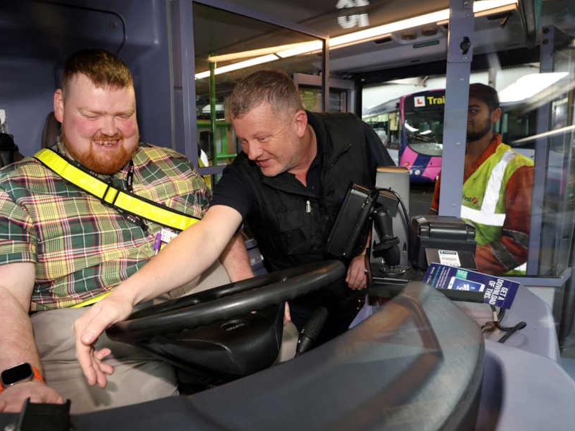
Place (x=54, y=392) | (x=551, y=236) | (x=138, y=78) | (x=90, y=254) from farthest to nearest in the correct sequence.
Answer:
(x=551, y=236) → (x=138, y=78) → (x=90, y=254) → (x=54, y=392)

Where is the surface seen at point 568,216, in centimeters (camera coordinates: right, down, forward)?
(196, 0, 322)

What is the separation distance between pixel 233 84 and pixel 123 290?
18.9 feet

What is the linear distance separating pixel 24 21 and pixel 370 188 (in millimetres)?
1995

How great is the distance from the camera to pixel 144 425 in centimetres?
53

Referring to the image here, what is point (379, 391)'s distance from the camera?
26.6 inches

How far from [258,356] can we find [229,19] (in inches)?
146

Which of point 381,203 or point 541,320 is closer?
point 541,320

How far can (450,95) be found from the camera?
2.75 metres

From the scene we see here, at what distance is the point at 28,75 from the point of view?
2164 mm

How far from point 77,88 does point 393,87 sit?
7787mm

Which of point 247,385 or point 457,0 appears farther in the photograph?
point 457,0

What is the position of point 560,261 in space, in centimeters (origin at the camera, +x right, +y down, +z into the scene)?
(191, 32, 322)

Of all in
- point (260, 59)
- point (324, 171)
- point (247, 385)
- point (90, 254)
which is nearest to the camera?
point (247, 385)

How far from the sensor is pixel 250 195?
74.8 inches

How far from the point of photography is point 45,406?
48cm

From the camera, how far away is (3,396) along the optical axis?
0.84 m

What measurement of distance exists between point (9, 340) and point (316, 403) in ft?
3.50

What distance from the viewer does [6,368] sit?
45.6 inches

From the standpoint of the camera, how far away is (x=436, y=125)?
9.20 metres

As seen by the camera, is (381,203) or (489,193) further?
(489,193)

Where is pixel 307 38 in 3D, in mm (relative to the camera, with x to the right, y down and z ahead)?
(205, -1910, 4552)

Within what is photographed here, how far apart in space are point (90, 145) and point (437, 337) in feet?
4.81
